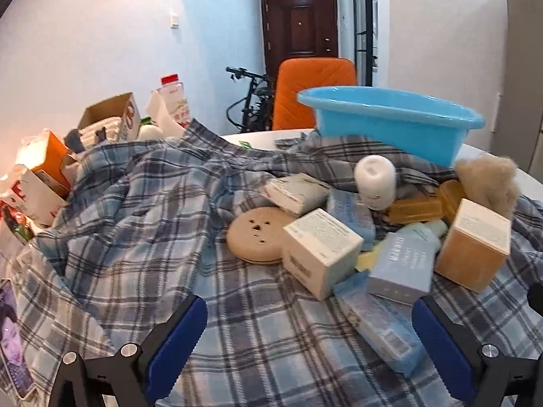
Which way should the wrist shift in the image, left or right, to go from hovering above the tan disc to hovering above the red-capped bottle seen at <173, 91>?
Left
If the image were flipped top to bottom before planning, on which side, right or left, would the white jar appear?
Right
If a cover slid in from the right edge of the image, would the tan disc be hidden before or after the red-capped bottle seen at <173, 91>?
Before
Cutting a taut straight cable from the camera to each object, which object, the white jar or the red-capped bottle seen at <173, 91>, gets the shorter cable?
The white jar
